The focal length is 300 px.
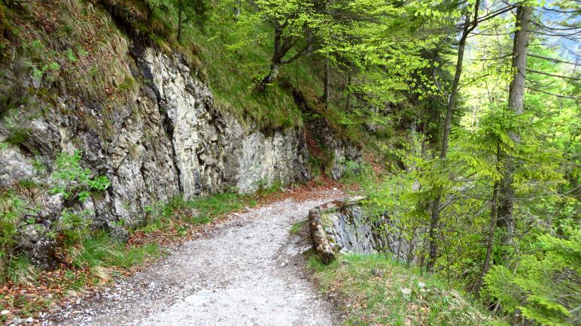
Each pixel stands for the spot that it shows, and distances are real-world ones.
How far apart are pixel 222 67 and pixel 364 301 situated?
1211 cm

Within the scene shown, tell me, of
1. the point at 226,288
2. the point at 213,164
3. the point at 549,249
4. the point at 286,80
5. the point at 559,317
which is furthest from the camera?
the point at 286,80

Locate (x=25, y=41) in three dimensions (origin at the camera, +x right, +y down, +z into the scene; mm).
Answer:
(-5207, -2393, 5980)

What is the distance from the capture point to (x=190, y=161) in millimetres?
11109

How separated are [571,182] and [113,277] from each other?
1075cm

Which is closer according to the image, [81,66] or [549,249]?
[549,249]

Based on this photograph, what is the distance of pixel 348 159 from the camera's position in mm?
21516

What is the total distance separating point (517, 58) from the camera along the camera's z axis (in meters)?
7.34

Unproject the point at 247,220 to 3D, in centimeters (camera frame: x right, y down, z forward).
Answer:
(-158, 214, 1129)

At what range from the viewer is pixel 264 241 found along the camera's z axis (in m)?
9.29

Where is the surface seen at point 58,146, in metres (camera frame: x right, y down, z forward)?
(-4.67, -0.33, 6.11)

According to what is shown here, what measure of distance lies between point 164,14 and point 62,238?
9154 mm

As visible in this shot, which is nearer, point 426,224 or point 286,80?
point 426,224

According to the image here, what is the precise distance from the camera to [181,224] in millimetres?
9508

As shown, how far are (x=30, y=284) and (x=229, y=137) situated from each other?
9012mm

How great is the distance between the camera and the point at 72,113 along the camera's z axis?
262 inches

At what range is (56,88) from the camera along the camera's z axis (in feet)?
21.0

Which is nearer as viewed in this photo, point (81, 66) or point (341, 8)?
point (81, 66)

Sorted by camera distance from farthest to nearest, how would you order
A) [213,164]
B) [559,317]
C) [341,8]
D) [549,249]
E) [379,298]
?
[341,8]
[213,164]
[379,298]
[549,249]
[559,317]

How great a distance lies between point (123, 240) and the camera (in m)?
7.29

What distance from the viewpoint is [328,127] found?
20.6 meters

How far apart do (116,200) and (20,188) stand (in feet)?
7.50

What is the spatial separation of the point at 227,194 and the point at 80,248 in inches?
281
